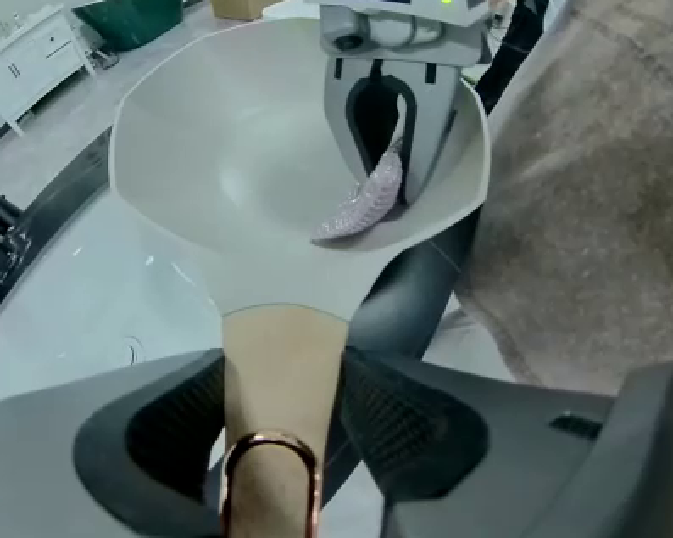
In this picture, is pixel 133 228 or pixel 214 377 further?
pixel 133 228

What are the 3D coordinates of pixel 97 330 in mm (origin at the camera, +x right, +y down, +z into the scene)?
(-251, 78, 204)

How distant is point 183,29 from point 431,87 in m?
3.226

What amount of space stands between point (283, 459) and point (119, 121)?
246mm

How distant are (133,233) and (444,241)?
345 millimetres

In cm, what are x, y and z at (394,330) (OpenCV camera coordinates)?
(4.9, 5.2, 22.2)

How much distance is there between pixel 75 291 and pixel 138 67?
102.17 inches

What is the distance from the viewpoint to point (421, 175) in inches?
6.72

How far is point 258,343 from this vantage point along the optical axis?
9.9cm

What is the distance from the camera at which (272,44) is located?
0.689ft

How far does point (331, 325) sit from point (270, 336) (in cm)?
2.5

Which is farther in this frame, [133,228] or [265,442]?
[133,228]

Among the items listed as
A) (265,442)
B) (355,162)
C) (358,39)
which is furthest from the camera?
(355,162)

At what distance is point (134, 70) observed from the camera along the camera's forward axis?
4.512ft

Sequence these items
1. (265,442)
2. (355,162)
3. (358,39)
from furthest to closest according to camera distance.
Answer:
(355,162) > (358,39) > (265,442)

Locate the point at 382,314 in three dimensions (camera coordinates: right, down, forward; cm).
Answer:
(3.9, 3.9, 22.4)

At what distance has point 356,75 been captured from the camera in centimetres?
14.7

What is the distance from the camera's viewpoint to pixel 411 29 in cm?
10.2

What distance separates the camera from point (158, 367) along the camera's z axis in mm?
70

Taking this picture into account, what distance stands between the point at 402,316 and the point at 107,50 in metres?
3.412

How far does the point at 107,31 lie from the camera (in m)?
1.186

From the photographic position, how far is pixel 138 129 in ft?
0.503

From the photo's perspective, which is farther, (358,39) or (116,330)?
(116,330)
